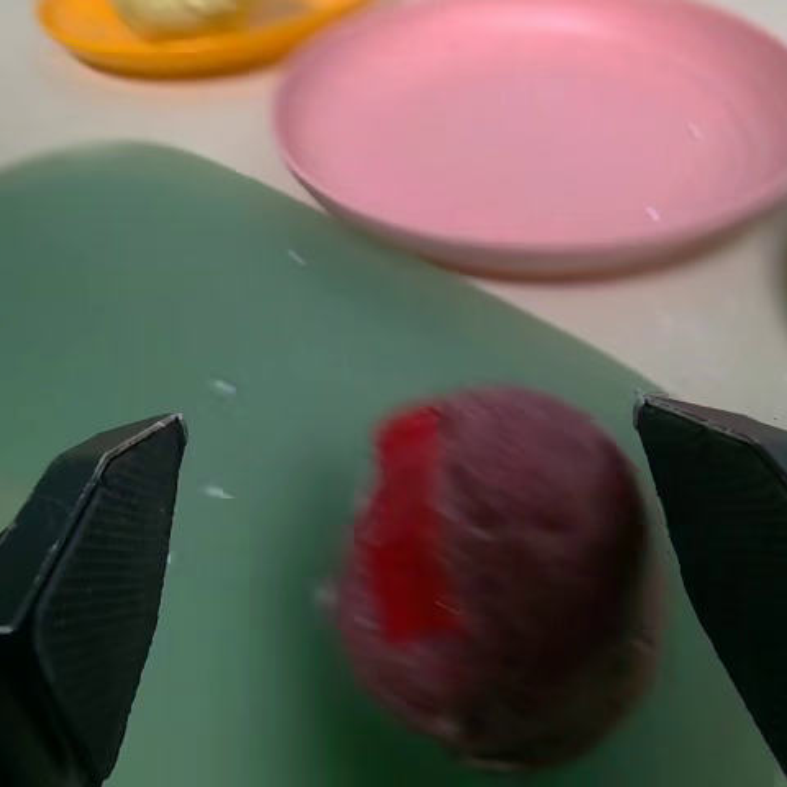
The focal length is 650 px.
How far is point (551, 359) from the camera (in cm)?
17.7
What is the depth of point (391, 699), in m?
0.094
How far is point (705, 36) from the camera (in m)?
0.252
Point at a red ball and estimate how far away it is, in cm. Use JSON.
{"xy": [497, 589], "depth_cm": 8.7}
